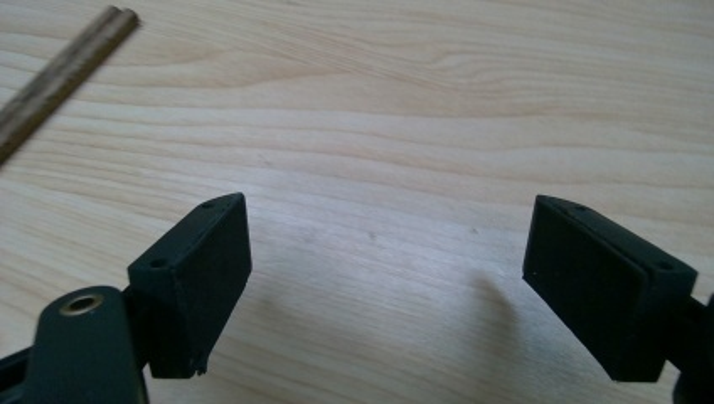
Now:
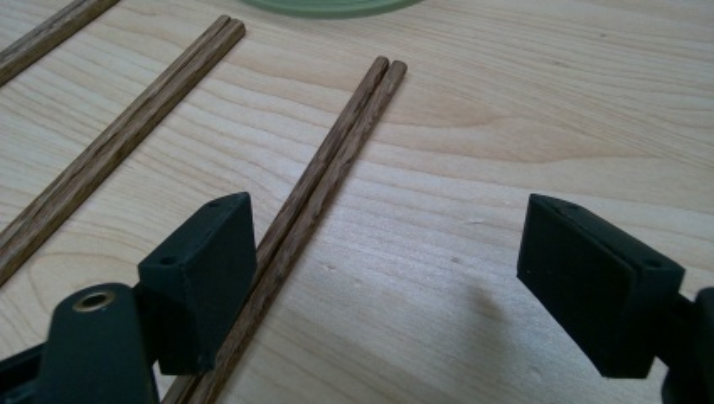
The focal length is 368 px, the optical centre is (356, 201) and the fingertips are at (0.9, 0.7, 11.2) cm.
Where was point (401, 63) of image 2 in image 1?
[129, 10]
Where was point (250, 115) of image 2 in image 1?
out of view
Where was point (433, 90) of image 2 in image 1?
[164, 34]
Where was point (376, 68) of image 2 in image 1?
[102, 16]
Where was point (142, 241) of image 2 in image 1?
out of view
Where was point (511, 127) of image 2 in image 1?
[226, 59]
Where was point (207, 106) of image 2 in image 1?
out of view
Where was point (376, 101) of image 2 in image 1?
[91, 45]
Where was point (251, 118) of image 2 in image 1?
out of view
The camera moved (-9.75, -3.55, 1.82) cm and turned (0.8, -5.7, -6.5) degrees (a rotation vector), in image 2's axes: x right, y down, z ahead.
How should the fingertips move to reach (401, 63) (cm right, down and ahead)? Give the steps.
In image 1: (129, 10)
Lens distortion: small
Corrected for the turn = (129, 10) rotated by (-0.8, 5.7, 6.5) degrees = (199, 5)
Shift in x = 199 - 401 = -202 px
Pixels from centre = 199 - 356 = -157 px
Depth = (focal length * move right - pixels from centre * move ahead) / shift = (368 * (-9.75) - (-157) * 1.82) / (-202) = (-3588 - (-285.74)) / (-202) = -3302.26 / (-202) = 16.3 cm
Right of the camera = (x - centre x) * depth / focal length = (401 - 356) * 16.3 / 368 = 2.0 cm
Down from the camera = (y - centre y) * depth / focal length = (63 - 201) * 16.3 / 368 = -6.1 cm
From the fingertips = (right, down, depth) - fingertips = (2.0, -6.1, 16.3) - (0.9, 0.7, 11.2) = (1.1, -6.8, 5.1) cm
Between the fingers? no
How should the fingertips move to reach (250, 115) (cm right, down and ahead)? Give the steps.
In image 1: out of view, so can't triangulate
Estimated depth ≈ 15.6 cm
Right of the camera = (x - centre x) * depth / focal length = (250 - 356) * 15.6 / 368 = -4.5 cm
Down from the camera = (y - centre y) * depth / focal length = (115 - 201) * 15.6 / 368 = -3.6 cm
From the fingertips = (right, down, depth) - fingertips = (-4.5, -3.6, 15.6) - (0.9, 0.7, 11.2) = (-5.4, -4.3, 4.4) cm
Between the fingers? no
